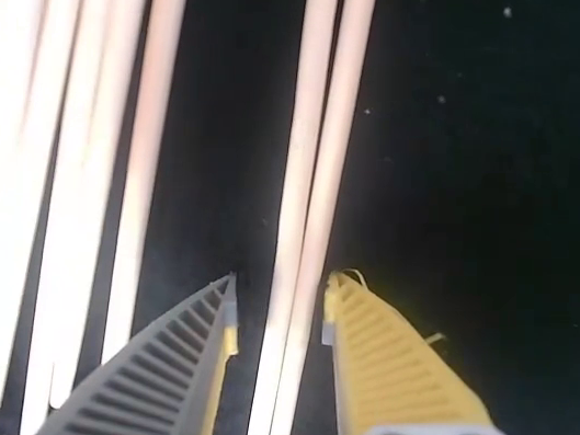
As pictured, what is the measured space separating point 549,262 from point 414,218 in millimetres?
35

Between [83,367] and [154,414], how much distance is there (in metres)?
0.066

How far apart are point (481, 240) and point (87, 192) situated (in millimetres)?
97

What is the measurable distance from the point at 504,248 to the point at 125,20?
0.102 m

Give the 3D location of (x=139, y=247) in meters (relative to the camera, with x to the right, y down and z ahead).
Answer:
(-0.038, 0.007, 0.126)

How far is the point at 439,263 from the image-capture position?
0.409ft

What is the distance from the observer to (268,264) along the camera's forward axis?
127mm

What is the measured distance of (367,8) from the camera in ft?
0.349

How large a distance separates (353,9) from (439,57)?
0.021 meters

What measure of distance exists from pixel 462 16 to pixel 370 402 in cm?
8.0

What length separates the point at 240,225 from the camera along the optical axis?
0.406 ft

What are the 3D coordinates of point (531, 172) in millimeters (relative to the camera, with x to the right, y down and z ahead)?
(56, -10, 116)

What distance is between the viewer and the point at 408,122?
114 mm

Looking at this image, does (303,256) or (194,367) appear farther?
(303,256)

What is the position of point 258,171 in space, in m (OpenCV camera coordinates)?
(-0.008, -0.011, 0.119)

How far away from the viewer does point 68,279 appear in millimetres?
129

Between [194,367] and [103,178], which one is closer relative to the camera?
[194,367]

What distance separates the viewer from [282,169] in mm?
119

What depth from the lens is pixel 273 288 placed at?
5.07 inches

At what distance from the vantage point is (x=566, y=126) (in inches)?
4.42
